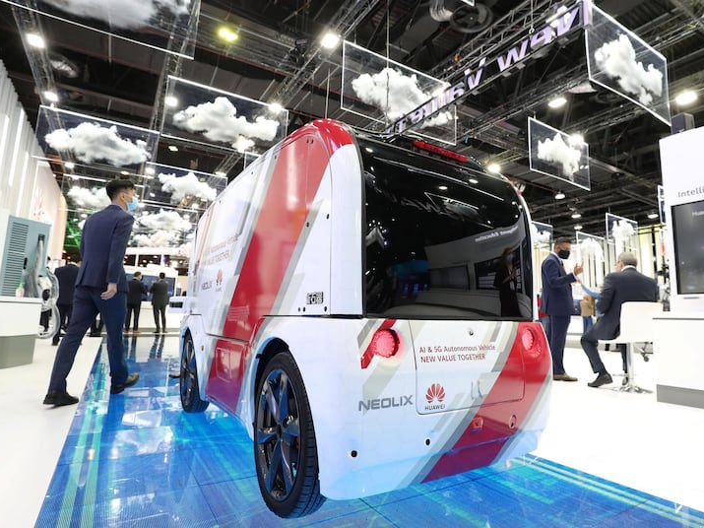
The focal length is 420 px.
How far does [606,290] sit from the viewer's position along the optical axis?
179 inches

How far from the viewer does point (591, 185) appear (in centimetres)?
1359

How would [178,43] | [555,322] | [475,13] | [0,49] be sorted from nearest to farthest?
[178,43] → [555,322] → [475,13] → [0,49]

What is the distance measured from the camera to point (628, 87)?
15.2ft

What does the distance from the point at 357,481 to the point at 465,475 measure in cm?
101

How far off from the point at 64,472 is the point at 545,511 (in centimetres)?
219

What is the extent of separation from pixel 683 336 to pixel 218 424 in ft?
12.9

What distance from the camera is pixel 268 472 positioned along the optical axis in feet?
5.63

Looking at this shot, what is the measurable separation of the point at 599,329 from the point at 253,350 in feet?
12.9

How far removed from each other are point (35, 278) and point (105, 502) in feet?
19.8

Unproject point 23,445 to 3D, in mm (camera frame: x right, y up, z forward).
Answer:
(-1815, -1003, 2317)

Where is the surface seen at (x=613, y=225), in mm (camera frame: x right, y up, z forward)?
(7525, 1117, 12037)

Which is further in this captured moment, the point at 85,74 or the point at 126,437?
the point at 85,74

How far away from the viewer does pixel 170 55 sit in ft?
24.0

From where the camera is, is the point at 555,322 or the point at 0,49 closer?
the point at 555,322

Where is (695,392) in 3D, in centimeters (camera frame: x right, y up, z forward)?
(294, -110, 358)

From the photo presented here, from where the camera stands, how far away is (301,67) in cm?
685

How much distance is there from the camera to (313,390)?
145 centimetres

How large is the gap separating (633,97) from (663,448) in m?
3.88

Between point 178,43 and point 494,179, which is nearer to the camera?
point 494,179

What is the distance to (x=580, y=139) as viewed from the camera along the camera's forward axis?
296 inches

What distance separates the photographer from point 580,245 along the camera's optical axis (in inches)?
568

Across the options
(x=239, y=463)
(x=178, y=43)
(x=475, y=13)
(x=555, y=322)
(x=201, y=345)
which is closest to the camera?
(x=239, y=463)
